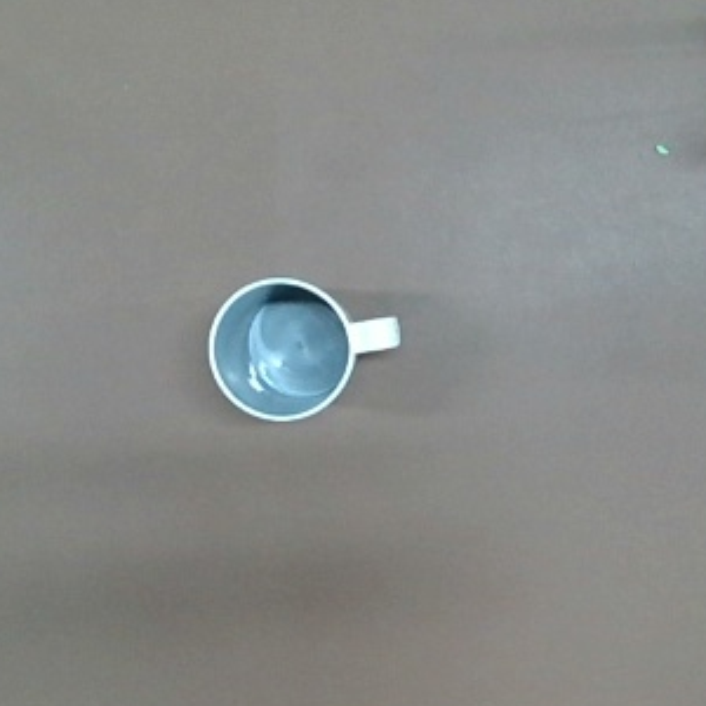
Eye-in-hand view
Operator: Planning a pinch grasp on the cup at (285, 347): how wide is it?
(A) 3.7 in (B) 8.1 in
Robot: A
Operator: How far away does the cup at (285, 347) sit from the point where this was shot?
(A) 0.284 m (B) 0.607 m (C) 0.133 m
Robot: B
